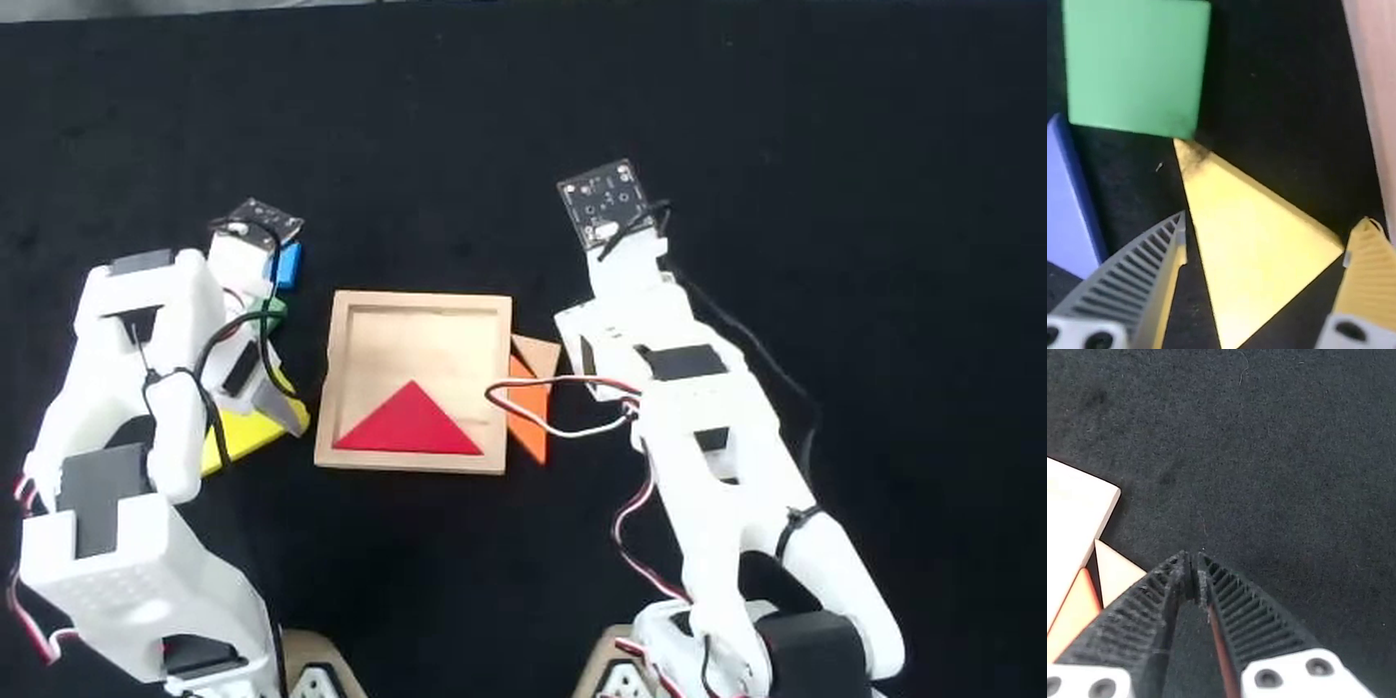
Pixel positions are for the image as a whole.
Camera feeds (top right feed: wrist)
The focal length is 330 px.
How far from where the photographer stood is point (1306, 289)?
131 millimetres

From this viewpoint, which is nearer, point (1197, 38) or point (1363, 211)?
point (1197, 38)

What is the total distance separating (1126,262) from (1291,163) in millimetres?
58

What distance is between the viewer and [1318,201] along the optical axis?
0.369 feet

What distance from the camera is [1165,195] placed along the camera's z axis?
0.357 ft

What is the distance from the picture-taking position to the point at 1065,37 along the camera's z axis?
3.40 inches

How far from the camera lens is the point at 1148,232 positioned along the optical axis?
0.11 meters

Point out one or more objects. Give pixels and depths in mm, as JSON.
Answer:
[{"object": "yellow triangle", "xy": [1250, 248], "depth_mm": 115}, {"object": "green square", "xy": [1135, 61], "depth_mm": 81}]

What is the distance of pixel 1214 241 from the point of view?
0.11 metres

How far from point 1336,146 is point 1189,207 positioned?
5.1cm

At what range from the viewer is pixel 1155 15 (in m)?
0.08

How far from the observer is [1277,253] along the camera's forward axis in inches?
4.55

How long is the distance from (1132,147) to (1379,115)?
0.240ft

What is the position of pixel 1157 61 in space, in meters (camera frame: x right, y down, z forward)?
(-0.016, -0.028, 0.082)

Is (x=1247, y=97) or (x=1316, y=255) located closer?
(x=1247, y=97)

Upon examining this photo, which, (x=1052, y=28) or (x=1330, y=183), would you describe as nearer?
(x=1052, y=28)

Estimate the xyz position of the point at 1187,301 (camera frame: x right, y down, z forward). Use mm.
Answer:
(-13, 50, 131)
